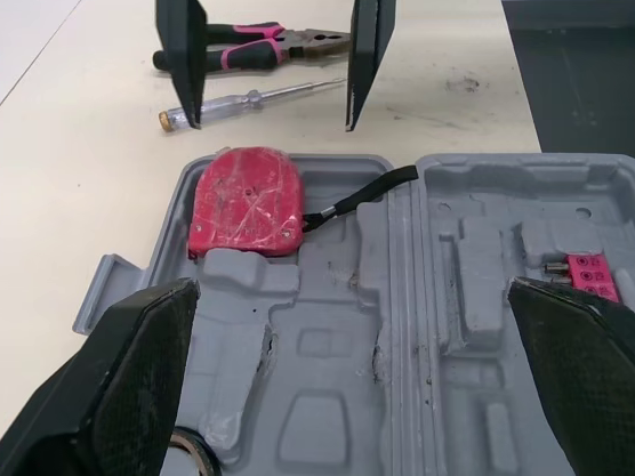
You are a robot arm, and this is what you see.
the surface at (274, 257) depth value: 232mm.
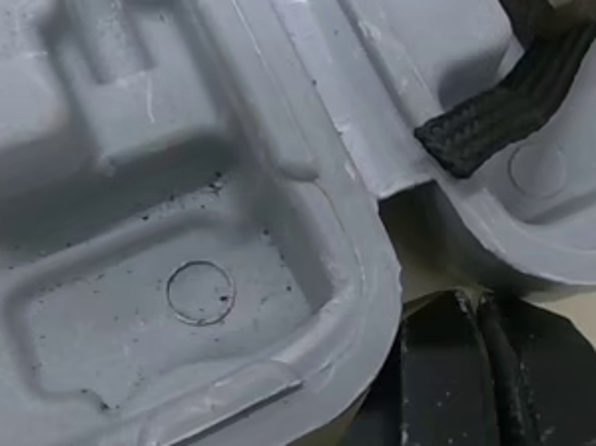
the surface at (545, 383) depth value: 71mm.
